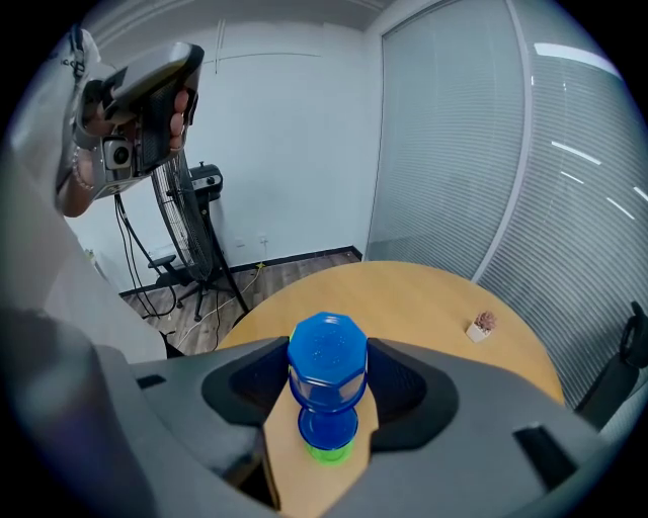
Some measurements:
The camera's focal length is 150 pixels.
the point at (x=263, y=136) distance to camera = 102.1 centimeters.
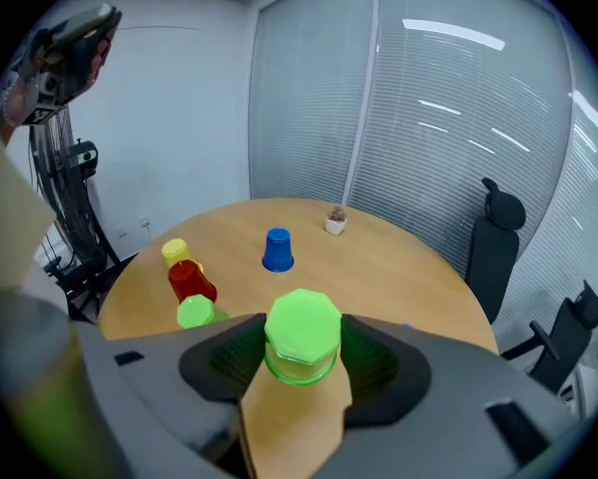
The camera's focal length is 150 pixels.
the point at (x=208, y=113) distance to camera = 101.7 centimeters.
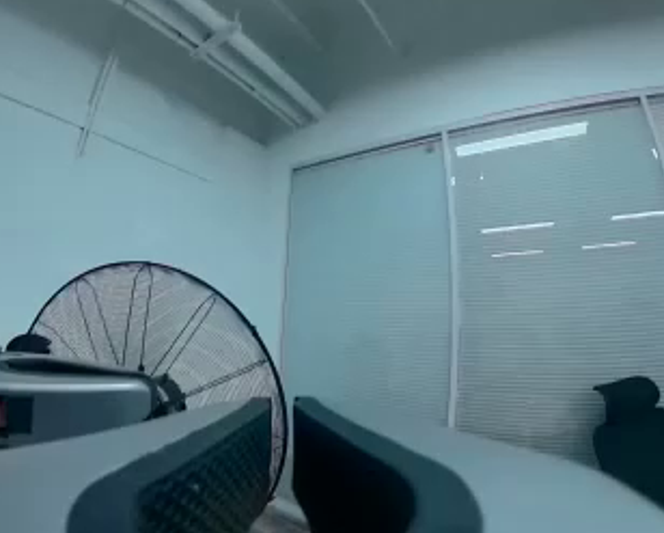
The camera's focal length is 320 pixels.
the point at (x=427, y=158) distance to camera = 181.4 centimeters.
